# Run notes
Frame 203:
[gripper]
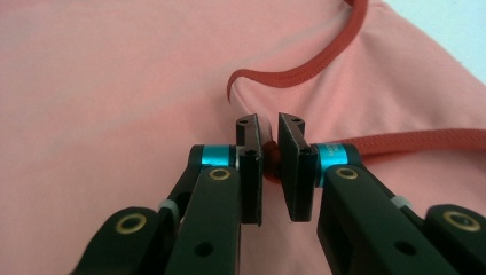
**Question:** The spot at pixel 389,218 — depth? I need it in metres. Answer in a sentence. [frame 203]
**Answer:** The camera is separated from the spot at pixel 389,218 by 0.052 metres.

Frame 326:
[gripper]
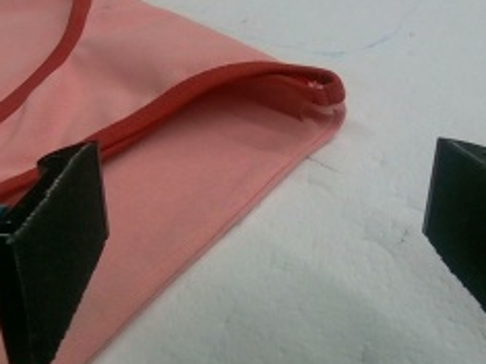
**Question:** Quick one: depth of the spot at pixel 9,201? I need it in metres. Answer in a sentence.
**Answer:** Looking through the camera, the spot at pixel 9,201 is about 0.157 metres away.

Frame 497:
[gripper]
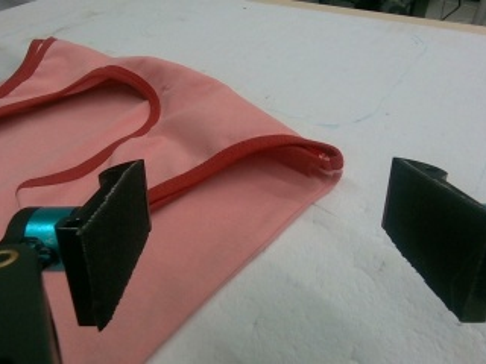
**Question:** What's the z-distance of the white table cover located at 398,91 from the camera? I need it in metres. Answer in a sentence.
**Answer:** The camera is separated from the white table cover located at 398,91 by 0.246 metres.

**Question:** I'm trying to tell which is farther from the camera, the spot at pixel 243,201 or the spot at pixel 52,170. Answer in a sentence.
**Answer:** Between the spot at pixel 243,201 and the spot at pixel 52,170, the object deeper in the scene is the spot at pixel 52,170.

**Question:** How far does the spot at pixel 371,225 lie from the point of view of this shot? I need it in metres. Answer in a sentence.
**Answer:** The z-distance from the camera to the spot at pixel 371,225 is 0.162 metres.

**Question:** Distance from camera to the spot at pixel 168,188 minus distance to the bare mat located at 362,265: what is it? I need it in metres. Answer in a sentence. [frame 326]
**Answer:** Depth-wise, the spot at pixel 168,188 exceeds the bare mat located at 362,265 by 0.024 metres.

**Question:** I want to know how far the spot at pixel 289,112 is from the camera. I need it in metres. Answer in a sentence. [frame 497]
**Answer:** The depth of the spot at pixel 289,112 is 0.237 metres.

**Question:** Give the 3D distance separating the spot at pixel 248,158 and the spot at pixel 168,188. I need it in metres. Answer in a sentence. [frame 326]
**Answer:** Between the spot at pixel 248,158 and the spot at pixel 168,188, the distance is 0.032 metres.

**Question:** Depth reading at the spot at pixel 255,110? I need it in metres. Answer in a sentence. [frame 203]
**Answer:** Relative to the camera, the spot at pixel 255,110 sits at a depth of 0.123 metres.

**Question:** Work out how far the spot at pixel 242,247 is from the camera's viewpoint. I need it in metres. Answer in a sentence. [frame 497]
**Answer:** The spot at pixel 242,247 sits 0.155 metres from the camera.

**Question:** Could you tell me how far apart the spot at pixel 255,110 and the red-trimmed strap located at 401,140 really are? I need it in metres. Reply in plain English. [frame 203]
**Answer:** Straight-line distance, the spot at pixel 255,110 to the red-trimmed strap located at 401,140: 0.064 metres.

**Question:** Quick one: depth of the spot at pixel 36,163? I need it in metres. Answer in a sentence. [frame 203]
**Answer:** The depth of the spot at pixel 36,163 is 0.124 metres.

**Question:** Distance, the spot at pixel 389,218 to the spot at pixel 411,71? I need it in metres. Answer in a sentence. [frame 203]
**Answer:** The direct distance between the spot at pixel 389,218 and the spot at pixel 411,71 works out to 0.113 metres.

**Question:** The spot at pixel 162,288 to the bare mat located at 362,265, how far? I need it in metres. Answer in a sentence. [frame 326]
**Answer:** Measured point to point, the spot at pixel 162,288 and the bare mat located at 362,265 are 0.060 metres apart.

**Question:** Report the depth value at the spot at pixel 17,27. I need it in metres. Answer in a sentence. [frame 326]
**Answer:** Looking through the camera, the spot at pixel 17,27 is about 0.268 metres away.

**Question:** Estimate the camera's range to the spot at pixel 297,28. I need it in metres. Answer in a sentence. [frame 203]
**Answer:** Seen from the camera, the spot at pixel 297,28 lies at a depth of 0.179 metres.

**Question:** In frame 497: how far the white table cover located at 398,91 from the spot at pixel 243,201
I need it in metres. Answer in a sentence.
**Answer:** The distance from the white table cover located at 398,91 to the spot at pixel 243,201 is 0.155 metres.

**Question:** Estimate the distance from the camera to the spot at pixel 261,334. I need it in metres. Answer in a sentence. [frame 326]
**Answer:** The spot at pixel 261,334 appears at a camera distance of 0.124 metres.

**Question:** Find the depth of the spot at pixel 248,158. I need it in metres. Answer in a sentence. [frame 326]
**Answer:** The estimated depth of the spot at pixel 248,158 from the camera is 0.169 metres.

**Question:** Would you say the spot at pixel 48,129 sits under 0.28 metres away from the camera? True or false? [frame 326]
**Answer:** true

